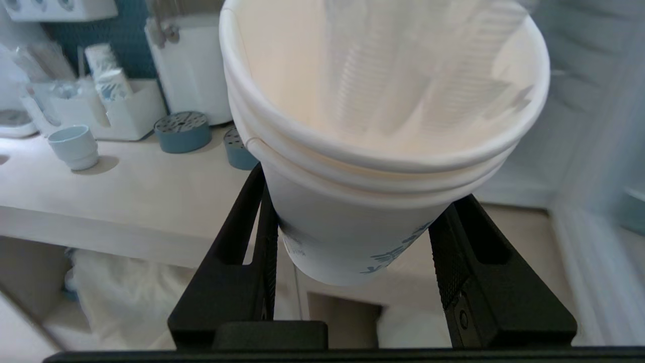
**Determine the additional camera distance of the mini fridge at <579, 125> over the spot at <607, 319>. No need to be exact.**
Around 13 centimeters, I think.

**How much distance separates the camera from the spot at <26, 50>? No need to be exact.**
Approximately 78 centimeters.

**Check whether the distance from the camera to the spot at <561, 245> is below 18 centimeters. Reply YES or NO.**
NO

**What distance separates the spot at <590, 83> from the camera? No need to be exact.**
Approximately 44 centimeters.

**Compute the depth of the spot at <73, 286> in camera coordinates. No need to be exact.**
The depth is 99 centimeters.

**What depth would a depth sensor at the camera report for the spot at <149, 207>? No need to be exact.**
I'd estimate 59 centimeters.

**Can you tell how far the spot at <49, 190> is from the camera? No need to be exact.**
The spot at <49, 190> sits about 64 centimeters away.

